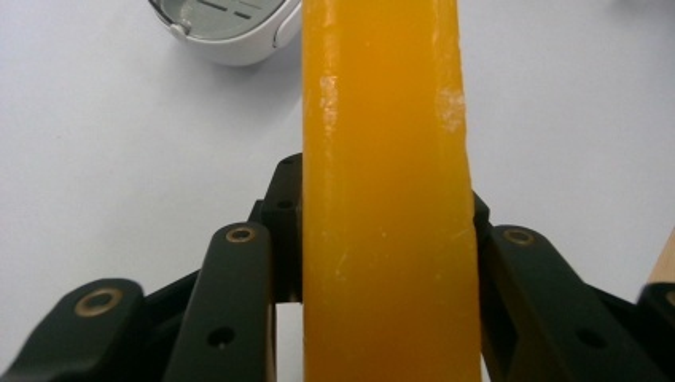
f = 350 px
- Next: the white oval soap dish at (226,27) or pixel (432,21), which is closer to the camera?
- Pixel (432,21).
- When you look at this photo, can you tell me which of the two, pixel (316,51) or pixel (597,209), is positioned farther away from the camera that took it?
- Pixel (597,209).
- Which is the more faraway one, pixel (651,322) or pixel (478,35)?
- Pixel (478,35).
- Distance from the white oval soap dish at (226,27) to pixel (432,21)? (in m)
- About 0.144 m.
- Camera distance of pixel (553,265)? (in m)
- About 0.067 m.
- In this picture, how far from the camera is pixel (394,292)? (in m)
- About 0.068 m.
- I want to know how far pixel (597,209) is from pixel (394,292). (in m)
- About 0.211 m.
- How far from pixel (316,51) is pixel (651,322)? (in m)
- About 0.082 m.
